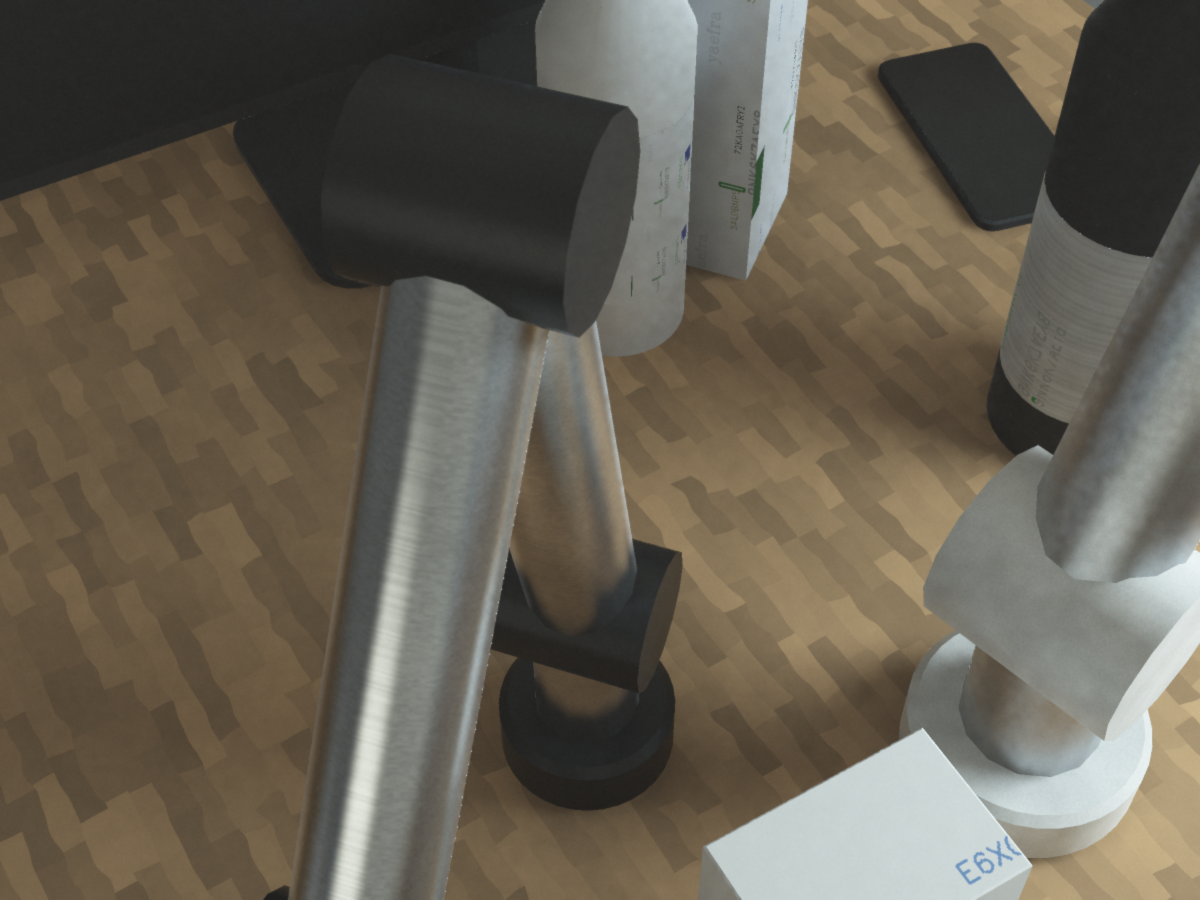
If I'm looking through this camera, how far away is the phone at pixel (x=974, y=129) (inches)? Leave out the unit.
40.4
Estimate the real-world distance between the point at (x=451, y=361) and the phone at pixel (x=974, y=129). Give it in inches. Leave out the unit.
26.6
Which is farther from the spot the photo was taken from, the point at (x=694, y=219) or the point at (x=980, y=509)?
point at (x=694, y=219)
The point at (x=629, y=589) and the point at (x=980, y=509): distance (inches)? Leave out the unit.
5.4
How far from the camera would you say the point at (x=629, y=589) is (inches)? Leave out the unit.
25.7
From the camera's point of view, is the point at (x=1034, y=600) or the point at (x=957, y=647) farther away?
point at (x=957, y=647)
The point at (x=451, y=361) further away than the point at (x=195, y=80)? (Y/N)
N
